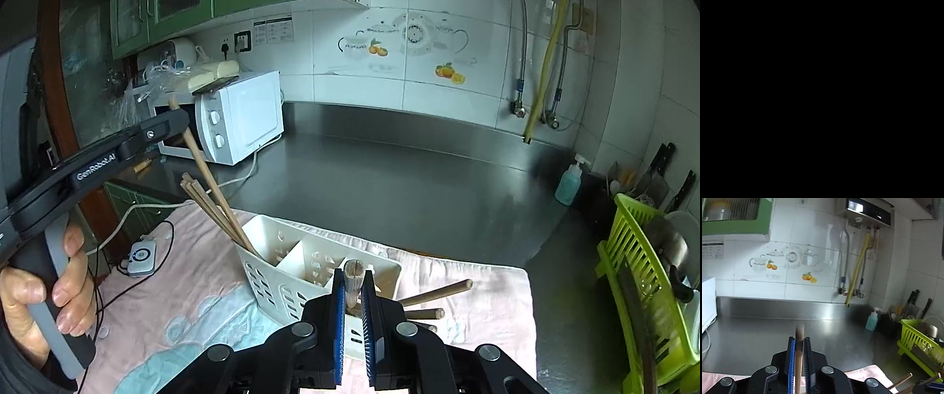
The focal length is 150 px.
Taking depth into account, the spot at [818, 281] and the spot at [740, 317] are 21.7 in apart.
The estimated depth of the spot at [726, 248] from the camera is 27.0 in.
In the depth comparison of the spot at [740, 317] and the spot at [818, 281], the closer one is the spot at [740, 317].
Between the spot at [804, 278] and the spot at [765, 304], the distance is 11.6 in.
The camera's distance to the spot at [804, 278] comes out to 36.0 in.
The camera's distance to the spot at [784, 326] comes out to 31.6 in.
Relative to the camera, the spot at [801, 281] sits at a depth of 35.8 in.
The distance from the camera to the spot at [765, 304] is 33.4 in.
